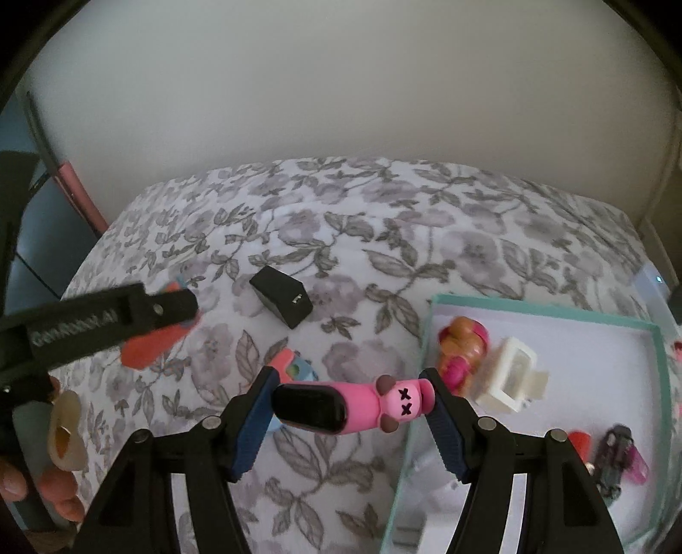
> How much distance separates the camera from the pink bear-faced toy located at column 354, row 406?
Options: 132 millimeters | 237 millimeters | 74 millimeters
74 millimeters
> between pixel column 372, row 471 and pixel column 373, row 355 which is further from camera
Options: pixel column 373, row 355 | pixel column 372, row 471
pixel column 373, row 355
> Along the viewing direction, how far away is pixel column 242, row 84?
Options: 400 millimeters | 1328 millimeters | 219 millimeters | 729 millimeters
400 millimeters
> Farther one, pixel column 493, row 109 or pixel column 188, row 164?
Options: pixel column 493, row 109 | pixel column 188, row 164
pixel column 188, row 164
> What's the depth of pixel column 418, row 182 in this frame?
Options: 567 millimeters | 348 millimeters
348 millimeters
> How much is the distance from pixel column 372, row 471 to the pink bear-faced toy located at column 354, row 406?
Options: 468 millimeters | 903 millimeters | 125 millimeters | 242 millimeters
125 millimeters
